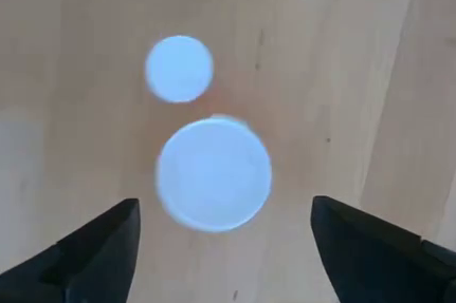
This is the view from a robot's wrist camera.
For the small white-capped bottle to reach the white cap at 213,173, which vertical direction in the image does it need to move? Answer: down
Is the small white-capped bottle too wide to fit between gripper fingers that open to 6 centimetres? Return a boolean. Answer: False
